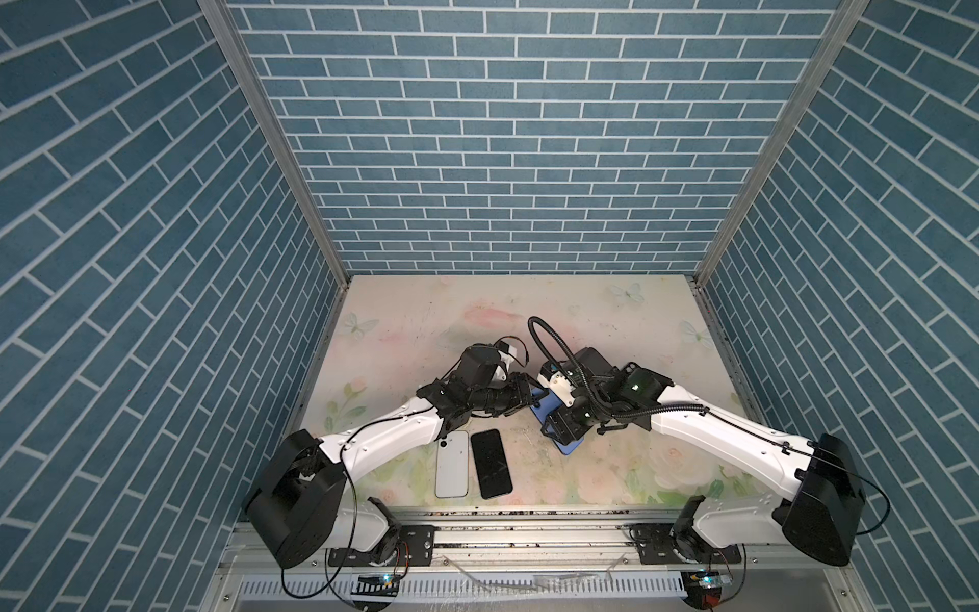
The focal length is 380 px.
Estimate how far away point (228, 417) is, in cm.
75.4
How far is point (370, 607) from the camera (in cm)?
69.6
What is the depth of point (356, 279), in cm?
124.5
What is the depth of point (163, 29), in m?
0.62
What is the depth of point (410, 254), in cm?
120.0
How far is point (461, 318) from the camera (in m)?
1.14
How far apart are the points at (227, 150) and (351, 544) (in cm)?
78.1
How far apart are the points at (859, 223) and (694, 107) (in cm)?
41.3
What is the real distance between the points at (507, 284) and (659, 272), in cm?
51.4
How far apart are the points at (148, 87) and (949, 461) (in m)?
1.36
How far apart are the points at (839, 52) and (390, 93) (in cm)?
93.4
